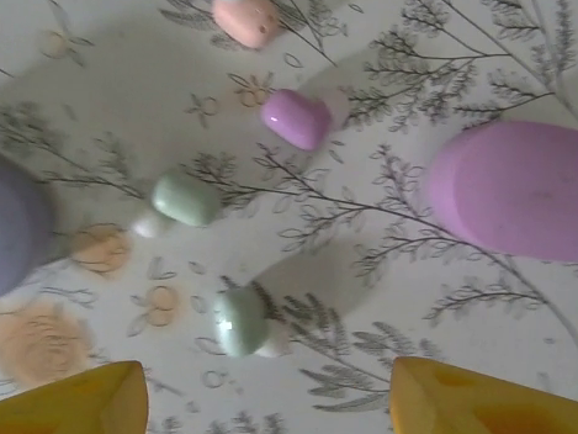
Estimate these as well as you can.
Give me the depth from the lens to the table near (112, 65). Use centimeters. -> 14.8 centimeters
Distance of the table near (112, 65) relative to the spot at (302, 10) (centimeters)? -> 6.3 centimeters
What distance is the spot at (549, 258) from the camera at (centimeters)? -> 14.7 centimeters
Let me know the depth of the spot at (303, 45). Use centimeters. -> 15.5 centimeters
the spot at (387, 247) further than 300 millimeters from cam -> nope
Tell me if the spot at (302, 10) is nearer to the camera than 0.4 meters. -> yep
